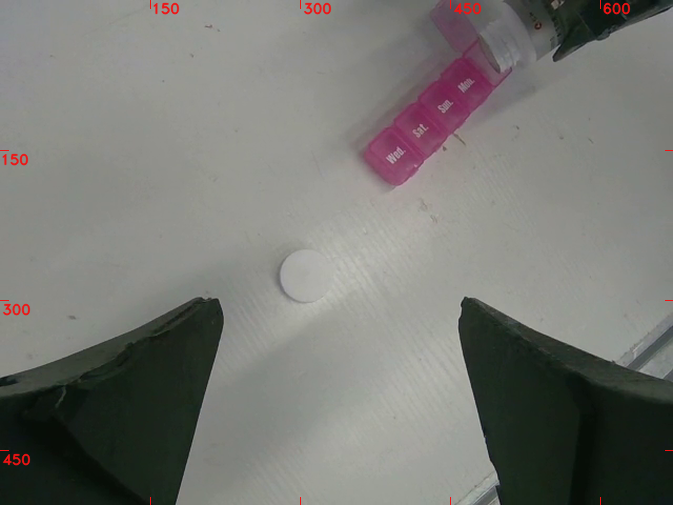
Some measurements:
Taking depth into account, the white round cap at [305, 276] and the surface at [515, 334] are 21.3 cm apart.
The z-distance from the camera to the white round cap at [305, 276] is 30.6 cm.
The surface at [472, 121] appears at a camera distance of 34.8 cm.
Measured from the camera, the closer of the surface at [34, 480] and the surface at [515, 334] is the surface at [34, 480].
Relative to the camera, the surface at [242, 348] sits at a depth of 29.4 cm.
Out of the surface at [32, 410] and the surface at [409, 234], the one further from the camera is the surface at [409, 234].
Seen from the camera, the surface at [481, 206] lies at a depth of 33.9 cm.
